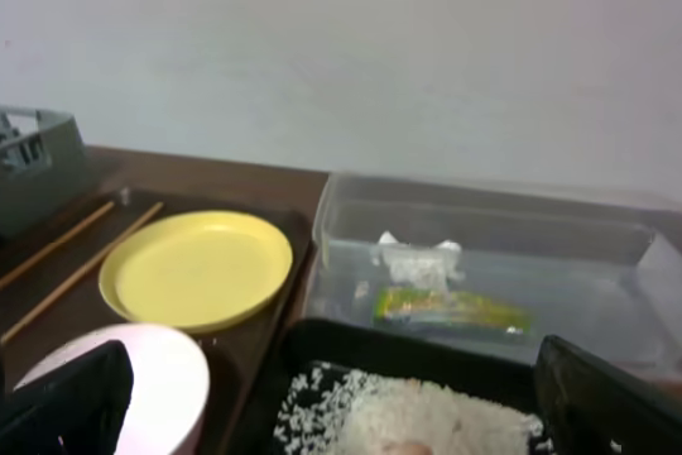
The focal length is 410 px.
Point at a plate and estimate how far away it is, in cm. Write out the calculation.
Pixel: (197, 271)
Edge pixels: (100, 272), (288, 272)
Size in the image = 288 - 100 = 188 px
Real size: about 18.0 cm
Distance from the camera = focal length * real size / size in the image = 410 * 18.0 / 188 = 39.3 cm
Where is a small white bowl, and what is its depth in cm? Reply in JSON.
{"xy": [161, 429], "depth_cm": 27.3}
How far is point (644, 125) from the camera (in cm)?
49.9
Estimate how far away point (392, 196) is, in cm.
39.7
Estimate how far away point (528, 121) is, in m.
0.53
